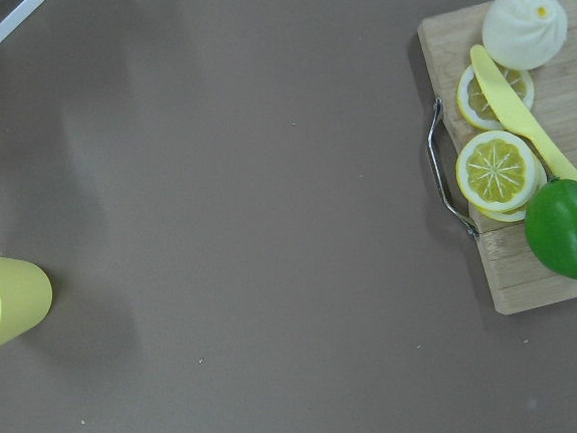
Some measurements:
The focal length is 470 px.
The real-world distance between the spot at pixel 296,202 and the spot at pixel 303,5 is approximately 165mm.
The spot at pixel 68,308 appears at a camera distance of 385mm.
In this image, the depth of the spot at pixel 296,202 is roughly 383mm.
As far as I can tell, the spot at pixel 63,113 is 396mm from the camera.
The actual distance between the spot at pixel 21,74 and the spot at pixel 68,308 is close to 203mm.
The picture puts the spot at pixel 203,252 at a depth of 383mm.
The distance from the camera to the spot at pixel 303,5 is 392mm.
